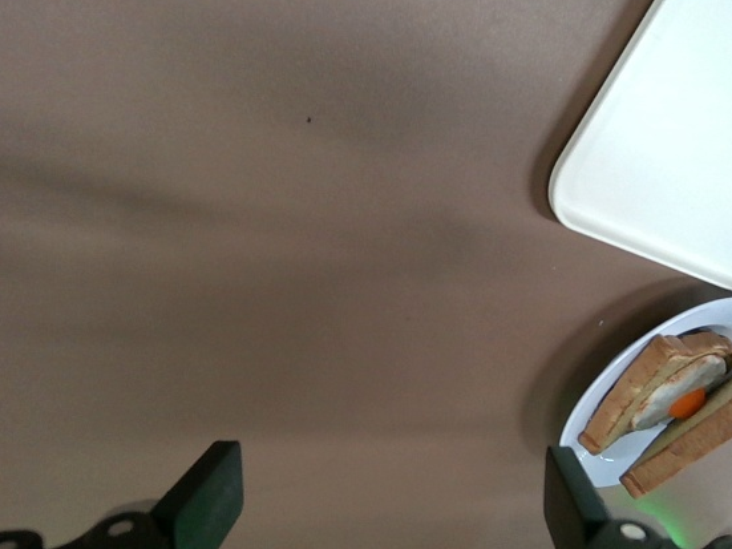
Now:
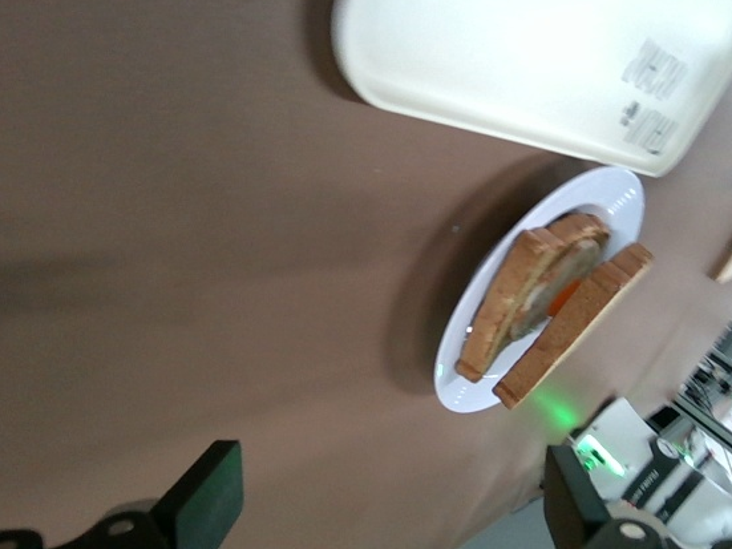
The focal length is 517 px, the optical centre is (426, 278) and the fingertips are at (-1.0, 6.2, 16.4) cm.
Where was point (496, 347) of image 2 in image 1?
[618, 429]
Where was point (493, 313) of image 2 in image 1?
[620, 398]
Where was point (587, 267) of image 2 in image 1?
[712, 380]
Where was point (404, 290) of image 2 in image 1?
[550, 362]
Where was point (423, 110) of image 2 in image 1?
[598, 233]
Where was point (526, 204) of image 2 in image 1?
[665, 314]
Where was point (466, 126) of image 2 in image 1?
[628, 248]
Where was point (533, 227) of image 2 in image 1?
[667, 334]
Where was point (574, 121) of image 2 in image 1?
[719, 256]
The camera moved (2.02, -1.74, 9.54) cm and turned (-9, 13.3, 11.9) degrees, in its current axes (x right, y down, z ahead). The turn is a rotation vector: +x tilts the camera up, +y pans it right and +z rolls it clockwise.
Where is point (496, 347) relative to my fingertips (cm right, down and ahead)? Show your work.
Match in image 1: (618, 429)
Lens distortion: small
With the camera's turn undone = (618, 429) rotated by (9, -13.3, -11.9) degrees = (504, 311)
Shift in y = 311 − 347 = -36 px
Pixels from centre = 311 − 278 = 33 px
Depth = (focal length × move down − pixels from centre × move ahead) ÷ shift = (517 × (-1.74) − 33 × 9.54) ÷ (-36) = (-899.58 − 314.82) ÷ (-36) = -1214.4 ÷ (-36) = 33.7 cm
Right of the camera = (x − centre x) × depth ÷ focal length = (496 − 426) × 33.7 ÷ 517 = 4.6 cm
Down from the camera = (y − centre y) × depth ÷ focal length = (347 − 278) × 33.7 ÷ 517 = 4.5 cm
From the fingertips = (right, down, depth) − fingertips = (4.6, 4.5, 33.7) − (-1.0, 6.2, 16.4) = (5.6, -1.7, 17.3) cm
Between the fingers? no
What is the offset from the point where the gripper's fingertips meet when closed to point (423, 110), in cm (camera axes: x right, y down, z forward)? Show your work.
Match in image 1: (598, 233)
Lens distortion: small
With the camera's turn undone = (598, 233) rotated by (9, -13.3, -11.9) degrees = (455, 132)
Shift in x = 455 − 423 = 32 px
Pixels from centre = 455 − 426 = 29 px
Depth = (focal length × move right − pixels from centre × move ahead) ÷ shift = (517 × 2.02 − 29 × 9.54) ÷ 32 = (1044.34 − 276.66) ÷ 32 = 767.68 ÷ 32 = 24.0 cm
Right of the camera = (x − centre x) × depth ÷ focal length = (423 − 426) × 24.0 ÷ 517 = -0.1 cm
Down from the camera = (y − centre y) × depth ÷ focal length = (110 − 278) × 24.0 ÷ 517 = -7.8 cm
From the fingertips = (right, down, depth) − fingertips = (-0.1, -7.8, 24.0) − (-1.0, 6.2, 16.4) = (0.9, -14.0, 7.6) cm
Between the fingers? no
